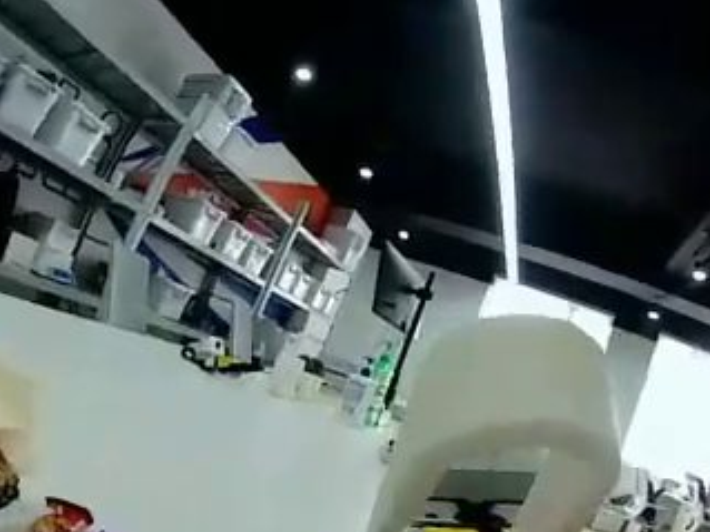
How far does the camera sit from the spot at pixel x=366, y=377? No need to be exact. Reply in plain English.
Answer:
The spot at pixel x=366, y=377 sits 1.3 metres from the camera.
Answer this for the image: the spot at pixel x=668, y=317 closer to the camera than the spot at pixel x=397, y=274?
Answer:
No
distance camera the spot at pixel x=170, y=352
No need to be exact. Reply in plain English.
Answer:
The depth of the spot at pixel x=170, y=352 is 1.3 metres.
Say how far the spot at pixel x=170, y=352 is from the spot at pixel x=252, y=101. No need to be exact. Reply in plain English.
Answer:
The spot at pixel x=170, y=352 and the spot at pixel x=252, y=101 are 3.1 metres apart.
What's the z-distance of the spot at pixel x=107, y=170 from the camera? No need to be exact. Reply in plain English.
Answer:
Looking through the camera, the spot at pixel x=107, y=170 is about 2.6 metres away.
How far away does the spot at pixel x=252, y=101 sit from the point where this was shot? No need to be exact. Reply in plain English.
Answer:
From where the picture was taken, the spot at pixel x=252, y=101 is about 3.9 metres away.
Work out how far the spot at pixel x=423, y=123 is from the camera's viewpoint. No need to be exact. Reply in plain English.
Answer:
The depth at the spot at pixel x=423, y=123 is 3.7 metres.
I'm wondering how far the spot at pixel x=107, y=170 is from the spot at pixel x=397, y=274. No need to be exact. Reply in plain English.
Answer:
Between the spot at pixel x=397, y=274 and the spot at pixel x=107, y=170, the distance is 1.9 metres.
